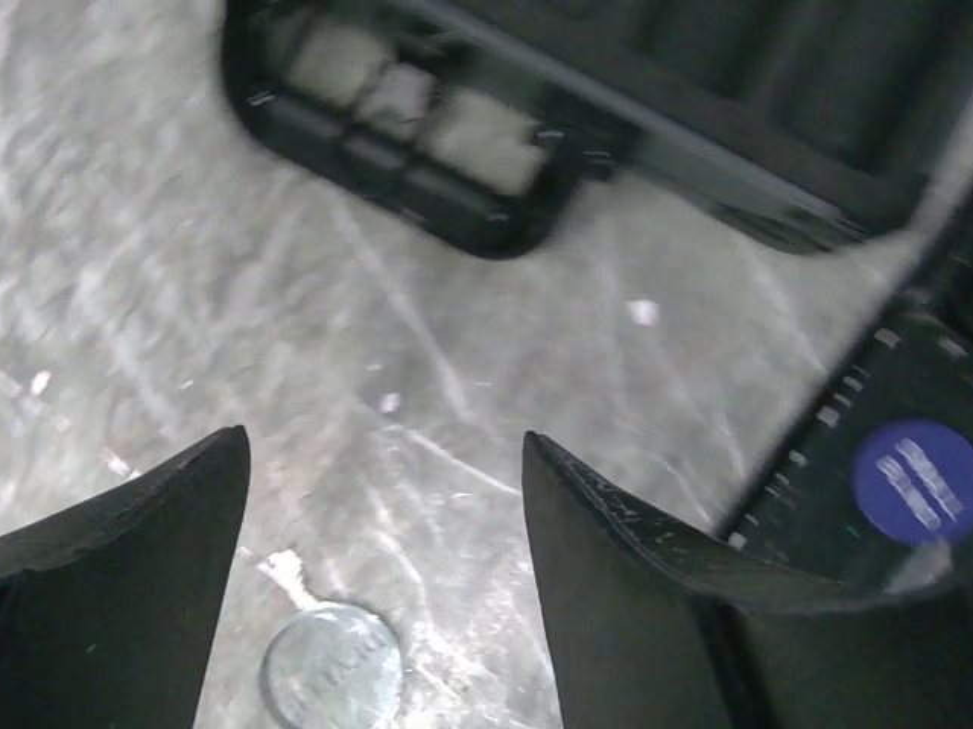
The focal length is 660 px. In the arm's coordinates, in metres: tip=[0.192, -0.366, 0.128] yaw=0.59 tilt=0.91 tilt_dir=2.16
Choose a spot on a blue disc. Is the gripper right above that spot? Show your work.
Blue disc: pixel (922, 480)
Where the gripper would land: (395, 417)
Gap right in the image ≈ 0.205 m
Gap up in the image ≈ -0.022 m
Image right, in the arm's axes = (cos(yaw), sin(yaw)) = (cos(0.59), sin(0.59)) = (0.831, 0.556)
Image up, in the arm's axes = (-sin(yaw), cos(yaw)) = (-0.556, 0.831)
Move = gap right * image right + gap up * image up = 0.205 * (0.831, 0.556) + (-0.022) * (-0.556, 0.831) = (0.183, 0.096) m
New position = tip + move = (0.192, -0.366) + (0.183, 0.096) = (0.375, -0.270) m
Length of the move = sqrt(0.183^2 + 0.096^2) = 0.207 m
Lined up (within 0.02 m)? 0.207 >= 0.02, so no
